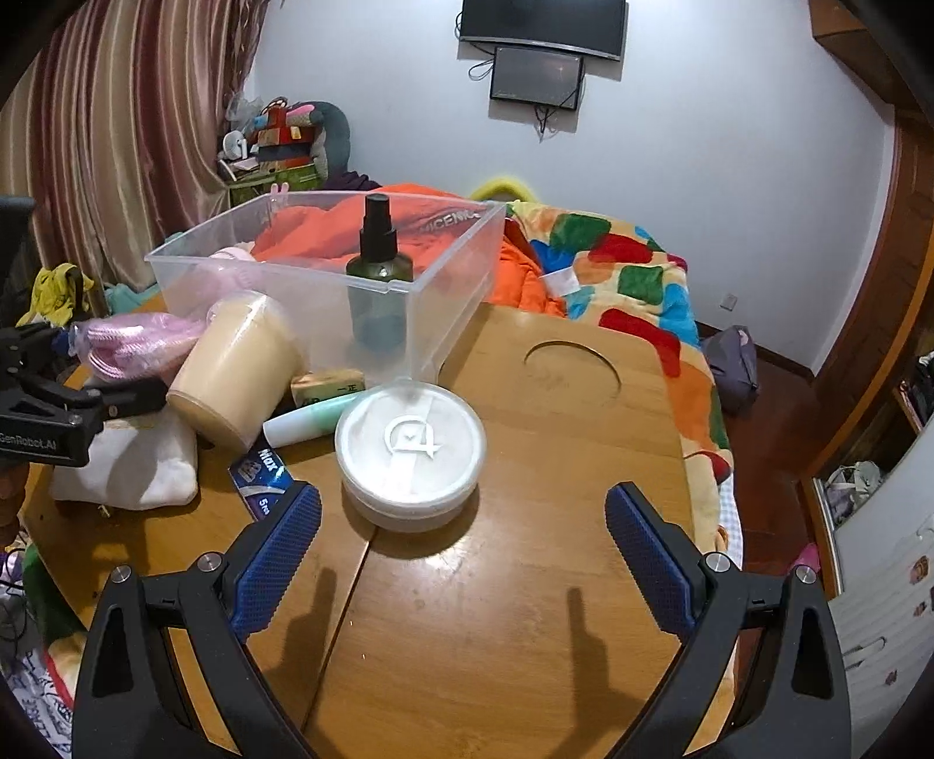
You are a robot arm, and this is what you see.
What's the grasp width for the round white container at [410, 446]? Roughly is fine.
approx. 6 centimeters
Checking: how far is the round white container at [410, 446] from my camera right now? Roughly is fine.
approx. 15 centimeters
